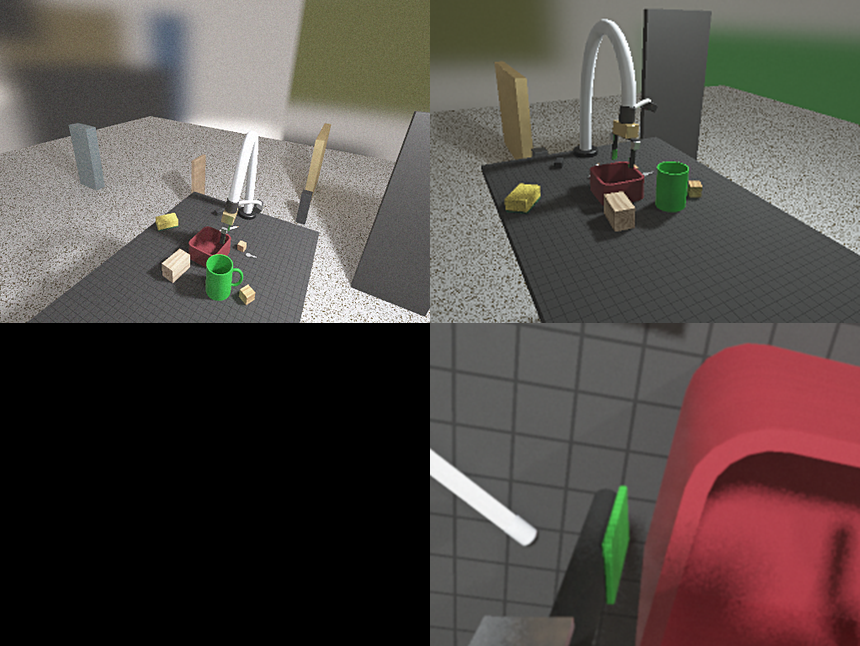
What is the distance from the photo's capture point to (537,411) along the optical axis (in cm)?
24.4

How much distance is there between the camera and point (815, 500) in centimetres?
25.6

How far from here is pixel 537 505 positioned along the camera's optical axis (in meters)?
0.269

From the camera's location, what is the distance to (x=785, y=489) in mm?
253

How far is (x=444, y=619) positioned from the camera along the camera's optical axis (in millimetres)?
309

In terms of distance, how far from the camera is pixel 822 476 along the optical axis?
0.249 meters

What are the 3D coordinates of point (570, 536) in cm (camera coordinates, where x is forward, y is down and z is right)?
(27.7, 2.2, -3.3)

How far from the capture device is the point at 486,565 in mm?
289

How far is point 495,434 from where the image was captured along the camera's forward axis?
250mm

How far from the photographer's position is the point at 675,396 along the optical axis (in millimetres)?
236

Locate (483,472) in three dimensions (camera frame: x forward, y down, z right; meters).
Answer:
(0.261, -0.005, -0.066)
